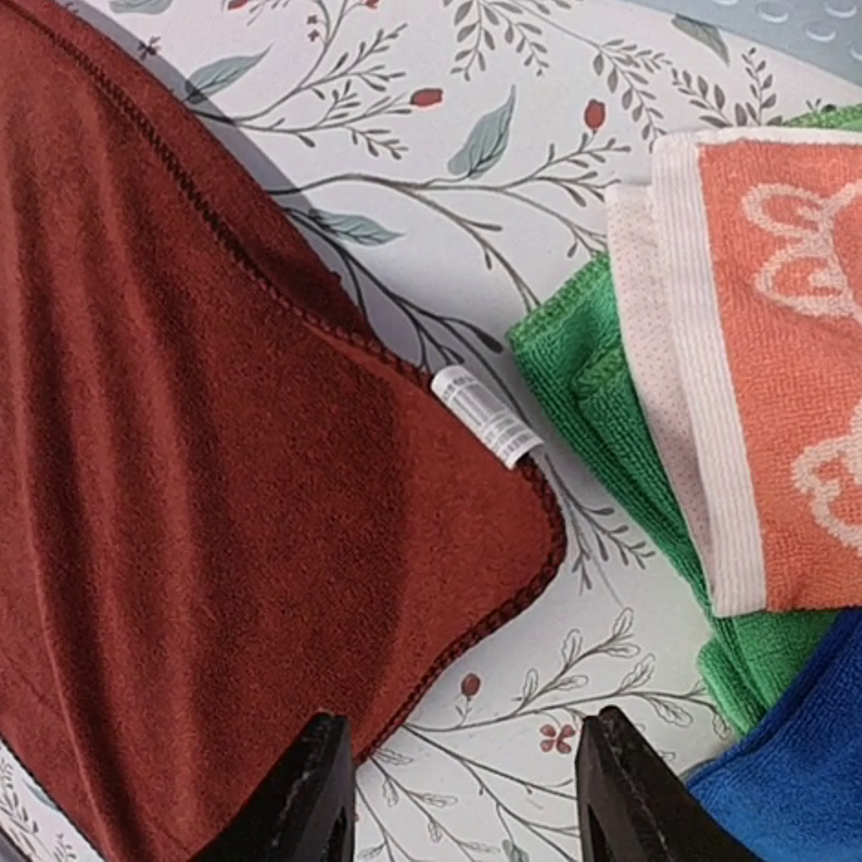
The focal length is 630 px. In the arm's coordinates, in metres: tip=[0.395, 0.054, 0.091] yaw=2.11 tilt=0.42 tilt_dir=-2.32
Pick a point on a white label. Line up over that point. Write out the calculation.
White label: pixel (476, 405)
Going straight down, the gripper lands at: (491, 618)
Offset right in the picture ~ 0.000 m
Offset up in the picture ~ 0.053 m
Picture right, in the arm's axes = (cos(yaw), sin(yaw)) = (cos(2.11), sin(2.11)) = (-0.513, 0.858)
Picture up, in the arm's axes = (-sin(yaw), cos(yaw)) = (-0.858, -0.513)
Move = offset right * picture right + offset up * picture up = 0.000 * (-0.513, 0.858) + 0.053 * (-0.858, -0.513) = (-0.045, -0.027) m
Goal = tip + move = (0.395, 0.054) + (-0.045, -0.027) = (0.350, 0.027) m
Length of the move = sqrt((-0.045)**2 + (-0.027)**2) = 0.052 m
Lined up before moving (within 0.02 m)? 0.052 >= 0.02, so no
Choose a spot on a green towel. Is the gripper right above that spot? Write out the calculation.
Green towel: pixel (566, 344)
Going straight down, the gripper lands at: (491, 618)
Offset right in the picture ~ 0.019 m
Offset up in the picture ~ 0.068 m
Picture right, in the arm's axes = (cos(yaw), sin(yaw)) = (cos(2.11), sin(2.11)) = (-0.513, 0.858)
Picture up, in the arm's axes = (-sin(yaw), cos(yaw)) = (-0.858, -0.513)
Move = offset right * picture right + offset up * picture up = 0.019 * (-0.513, 0.858) + 0.068 * (-0.858, -0.513) = (-0.068, -0.019) m
Goal = tip + move = (0.395, 0.054) + (-0.068, -0.019) = (0.327, 0.035) m
Length of the move = sqrt((-0.068)**2 + (-0.019)**2) = 0.071 m
Lined up (within 0.02 m)? 0.071 >= 0.02, so no
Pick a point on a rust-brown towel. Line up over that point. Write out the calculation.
Rust-brown towel: pixel (180, 522)
Going straight down, the gripper lands at: (491, 618)
Offset right in the picture ~ -0.099 m
Offset up in the picture ~ 0.019 m
Picture right, in the arm's axes = (cos(yaw), sin(yaw)) = (cos(2.11), sin(2.11)) = (-0.513, 0.858)
Picture up, in the arm's axes = (-sin(yaw), cos(yaw)) = (-0.858, -0.513)
Move = offset right * picture right + offset up * picture up = -0.099 * (-0.513, 0.858) + 0.019 * (-0.858, -0.513) = (0.034, -0.095) m
Goal = tip + move = (0.395, 0.054) + (0.034, -0.095) = (0.429, -0.041) m
Length of the move = sqrt(0.034**2 + (-0.095)**2) = 0.101 m
Lined up before moving (within 0.02 m)? 0.101 >= 0.02, so no
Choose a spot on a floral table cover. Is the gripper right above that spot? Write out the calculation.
Floral table cover: pixel (440, 130)
Going straight down, the gripper lands at: (491, 618)
Offset right in the picture ~ -0.013 m
Offset up in the picture ~ 0.134 m
Picture right, in the arm's axes = (cos(yaw), sin(yaw)) = (cos(2.11), sin(2.11)) = (-0.513, 0.858)
Picture up, in the arm's axes = (-sin(yaw), cos(yaw)) = (-0.858, -0.513)
Move = offset right * picture right + offset up * picture up = -0.013 * (-0.513, 0.858) + 0.134 * (-0.858, -0.513) = (-0.108, -0.080) m
Goal = tip + move = (0.395, 0.054) + (-0.108, -0.080) = (0.287, -0.026) m
Length of the move = sqrt((-0.108)**2 + (-0.080)**2) = 0.134 m
Lined up (within 0.02 m)? 0.134 >= 0.02, so no
